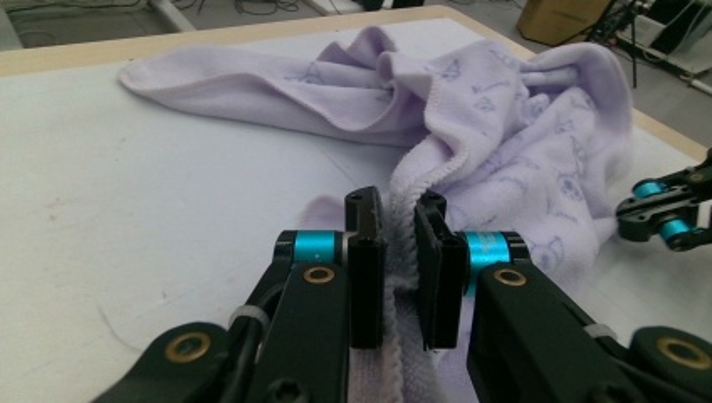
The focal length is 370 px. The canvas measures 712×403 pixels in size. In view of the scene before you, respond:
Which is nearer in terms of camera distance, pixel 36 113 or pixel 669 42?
pixel 36 113

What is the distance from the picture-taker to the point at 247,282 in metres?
0.17

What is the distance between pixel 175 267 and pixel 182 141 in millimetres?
92

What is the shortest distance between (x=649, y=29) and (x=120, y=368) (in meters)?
3.44

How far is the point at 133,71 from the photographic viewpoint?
26.5cm

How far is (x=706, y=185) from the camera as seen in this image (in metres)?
0.22

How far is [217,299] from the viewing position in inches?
6.43

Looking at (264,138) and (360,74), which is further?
(360,74)

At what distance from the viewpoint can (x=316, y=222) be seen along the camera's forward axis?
0.20 m

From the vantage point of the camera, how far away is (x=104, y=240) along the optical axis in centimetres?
17.1

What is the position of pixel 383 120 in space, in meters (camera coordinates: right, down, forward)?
(0.017, -0.052, 0.233)

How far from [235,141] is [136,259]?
98 mm

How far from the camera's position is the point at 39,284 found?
15.2 centimetres

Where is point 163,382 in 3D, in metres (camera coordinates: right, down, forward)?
(-0.025, 0.024, 0.048)

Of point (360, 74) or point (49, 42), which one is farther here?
point (49, 42)

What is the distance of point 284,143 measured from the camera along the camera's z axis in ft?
0.81

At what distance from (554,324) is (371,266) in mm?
35
